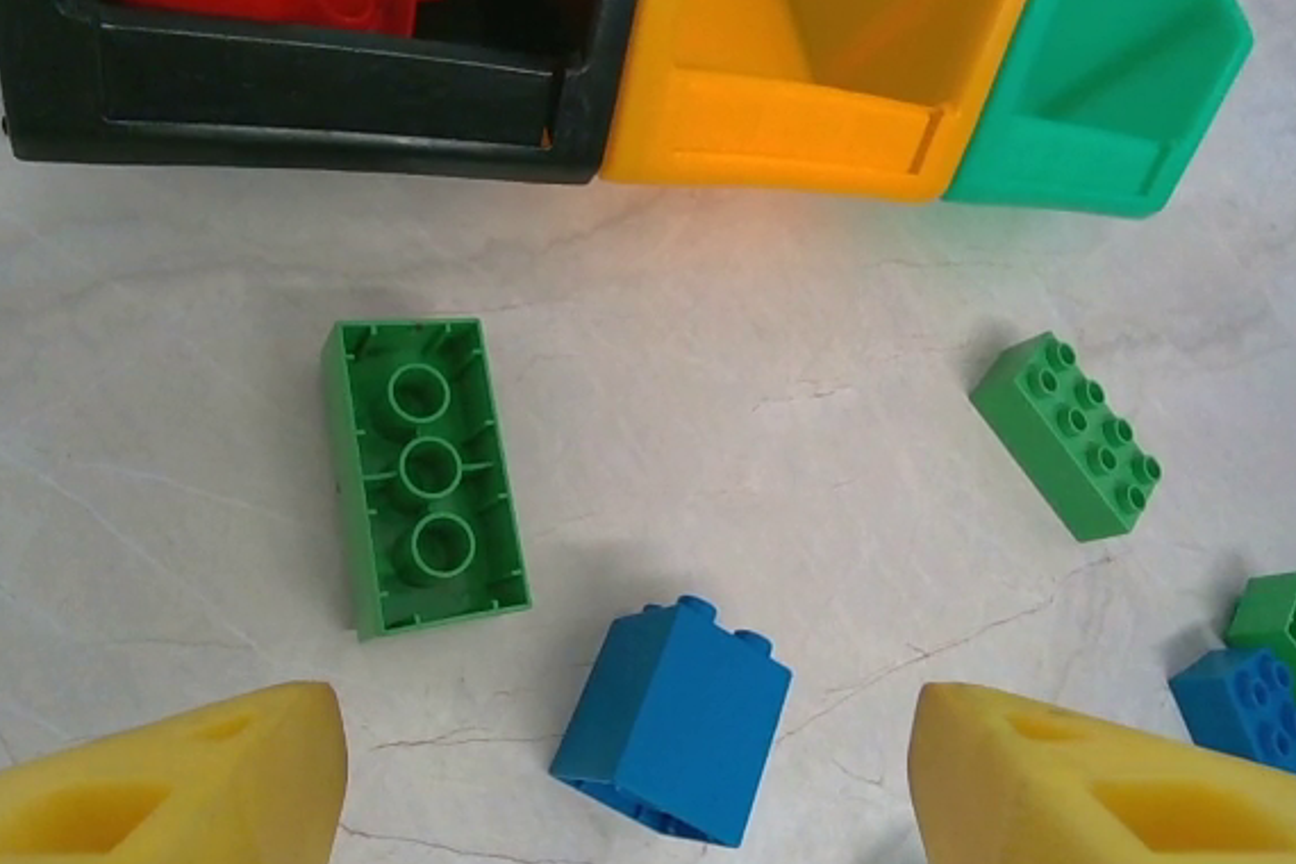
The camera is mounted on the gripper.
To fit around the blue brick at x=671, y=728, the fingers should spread 4 centimeters.
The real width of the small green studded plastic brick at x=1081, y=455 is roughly 4 centimeters.
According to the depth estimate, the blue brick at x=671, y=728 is 18 centimeters from the camera.
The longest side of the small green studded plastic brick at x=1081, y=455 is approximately 7 centimeters.
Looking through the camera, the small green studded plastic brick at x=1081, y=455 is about 29 centimeters away.
